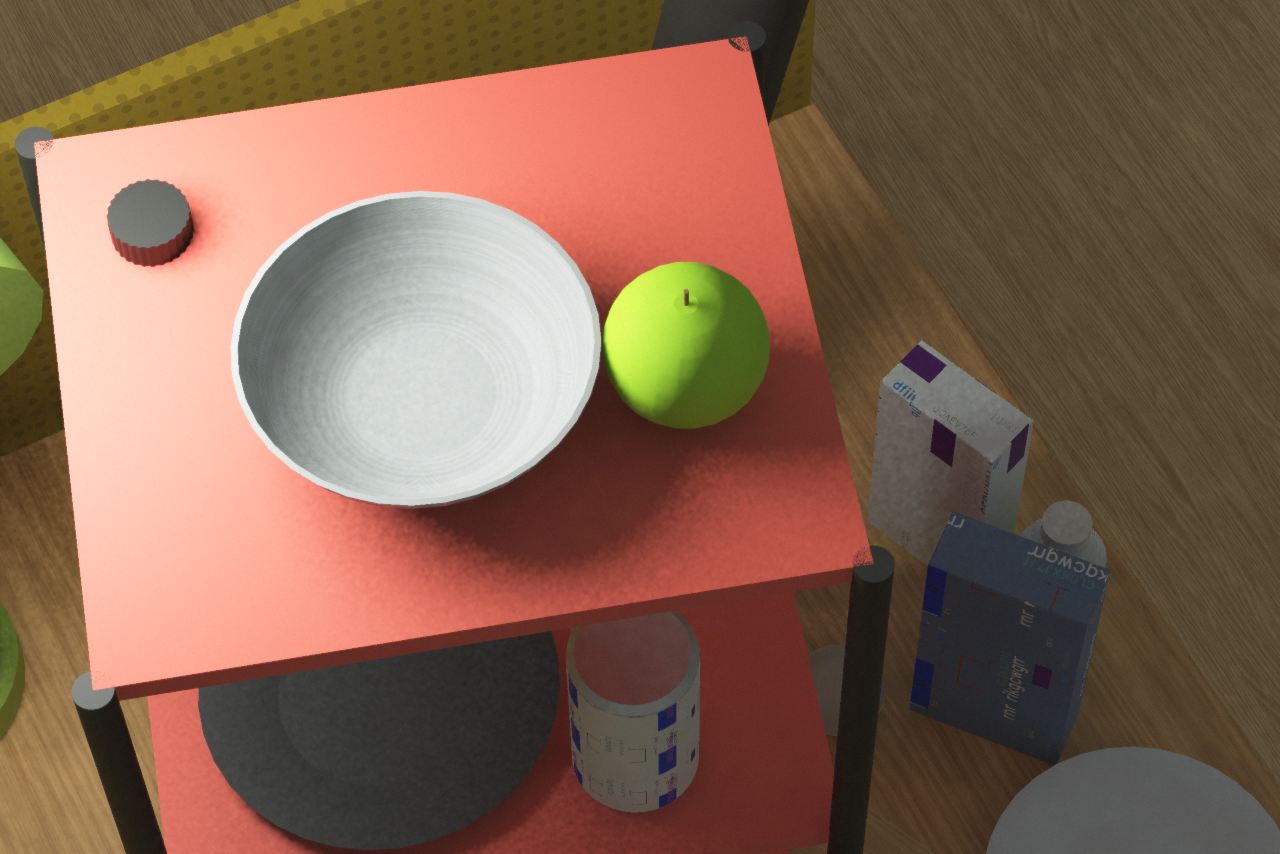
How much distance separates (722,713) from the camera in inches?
71.67

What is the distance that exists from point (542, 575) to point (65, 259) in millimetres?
283

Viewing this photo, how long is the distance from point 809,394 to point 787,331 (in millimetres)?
35

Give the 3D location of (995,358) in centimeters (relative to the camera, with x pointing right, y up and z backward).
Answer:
(31.1, 6.0, -302.9)

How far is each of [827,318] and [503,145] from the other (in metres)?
0.676

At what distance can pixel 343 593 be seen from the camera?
60.42 inches

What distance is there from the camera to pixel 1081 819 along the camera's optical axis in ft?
6.913

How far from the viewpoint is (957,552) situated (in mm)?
1997

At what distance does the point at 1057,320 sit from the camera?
10.000ft

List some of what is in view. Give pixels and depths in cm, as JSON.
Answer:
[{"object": "bowl", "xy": [415, 349], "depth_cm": 159.5}, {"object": "can", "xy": [634, 709], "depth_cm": 168.8}]

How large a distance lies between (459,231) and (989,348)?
1491 millimetres

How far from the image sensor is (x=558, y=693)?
5.940ft

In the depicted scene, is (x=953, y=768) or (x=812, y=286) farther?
(x=812, y=286)

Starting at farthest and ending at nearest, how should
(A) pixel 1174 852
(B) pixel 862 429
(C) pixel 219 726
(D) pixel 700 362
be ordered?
(B) pixel 862 429, (A) pixel 1174 852, (C) pixel 219 726, (D) pixel 700 362

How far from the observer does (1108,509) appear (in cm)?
295.0

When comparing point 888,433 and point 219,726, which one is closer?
point 219,726

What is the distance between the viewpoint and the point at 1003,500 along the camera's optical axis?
2114 mm

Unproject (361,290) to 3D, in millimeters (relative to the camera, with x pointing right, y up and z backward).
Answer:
(-129, 63, -1599)
